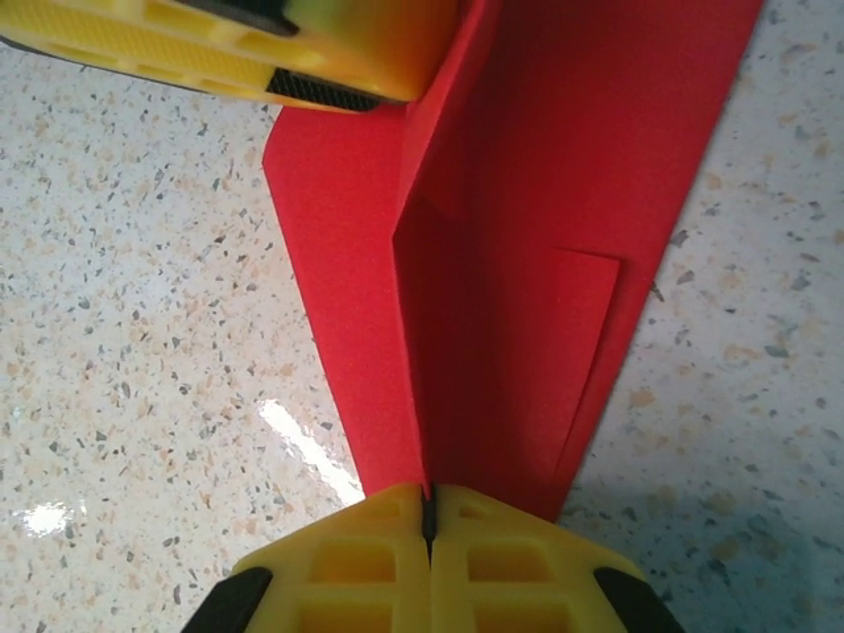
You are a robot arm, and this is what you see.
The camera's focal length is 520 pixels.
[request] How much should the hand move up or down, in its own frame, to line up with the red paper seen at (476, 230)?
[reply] 0.043 m up
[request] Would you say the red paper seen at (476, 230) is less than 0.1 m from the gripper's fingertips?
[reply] yes
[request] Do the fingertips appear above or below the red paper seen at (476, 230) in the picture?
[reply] below
